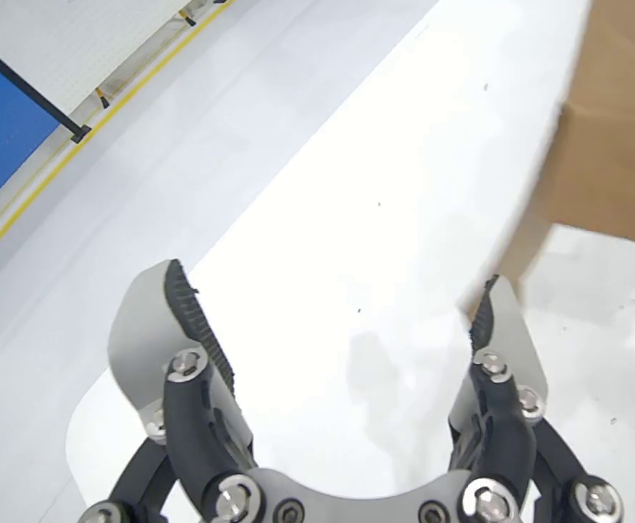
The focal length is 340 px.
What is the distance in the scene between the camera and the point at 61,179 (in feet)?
7.261

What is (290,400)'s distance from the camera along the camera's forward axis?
274 mm

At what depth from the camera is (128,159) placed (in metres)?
2.016

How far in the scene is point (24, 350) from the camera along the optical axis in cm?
157.4

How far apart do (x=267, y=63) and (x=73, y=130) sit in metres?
1.367

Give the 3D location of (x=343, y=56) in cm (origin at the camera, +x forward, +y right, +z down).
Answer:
(171.3, 12.8, -101.5)

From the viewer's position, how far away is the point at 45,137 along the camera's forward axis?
228.1cm

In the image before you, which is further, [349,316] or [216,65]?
[216,65]

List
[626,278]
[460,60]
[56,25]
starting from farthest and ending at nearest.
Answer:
[56,25], [460,60], [626,278]

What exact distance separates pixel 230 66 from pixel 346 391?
89.87 inches

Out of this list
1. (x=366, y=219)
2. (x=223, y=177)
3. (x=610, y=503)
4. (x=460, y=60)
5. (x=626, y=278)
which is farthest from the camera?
(x=223, y=177)

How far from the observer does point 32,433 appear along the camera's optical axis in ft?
4.340

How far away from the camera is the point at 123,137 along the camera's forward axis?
2163 millimetres

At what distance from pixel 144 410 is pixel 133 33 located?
3.028 meters

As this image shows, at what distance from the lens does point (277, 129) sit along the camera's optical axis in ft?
5.354

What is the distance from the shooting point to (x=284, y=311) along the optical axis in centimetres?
31.6

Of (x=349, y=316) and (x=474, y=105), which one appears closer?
(x=349, y=316)

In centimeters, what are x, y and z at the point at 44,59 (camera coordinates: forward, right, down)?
(211.9, -160.4, -118.8)

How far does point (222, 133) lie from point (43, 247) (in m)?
1.130

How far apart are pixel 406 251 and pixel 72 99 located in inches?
109.53

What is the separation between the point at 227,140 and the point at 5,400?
1.496 metres

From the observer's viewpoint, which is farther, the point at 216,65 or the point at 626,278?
the point at 216,65

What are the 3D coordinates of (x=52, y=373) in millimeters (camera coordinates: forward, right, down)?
(1432, -1073, 450)
